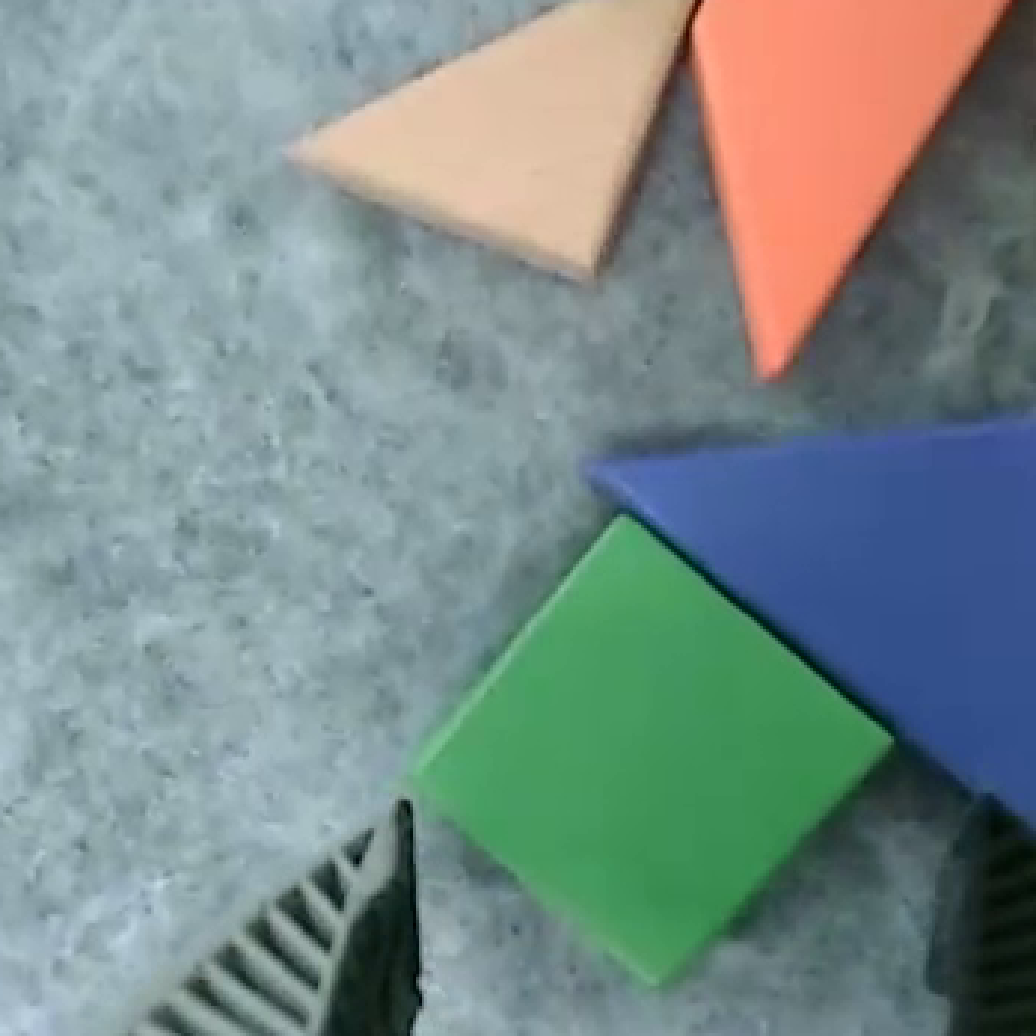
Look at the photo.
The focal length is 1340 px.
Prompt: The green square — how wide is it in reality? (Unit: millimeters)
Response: 35

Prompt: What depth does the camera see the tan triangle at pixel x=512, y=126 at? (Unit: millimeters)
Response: 133

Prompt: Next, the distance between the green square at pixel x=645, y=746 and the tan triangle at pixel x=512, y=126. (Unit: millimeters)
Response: 63

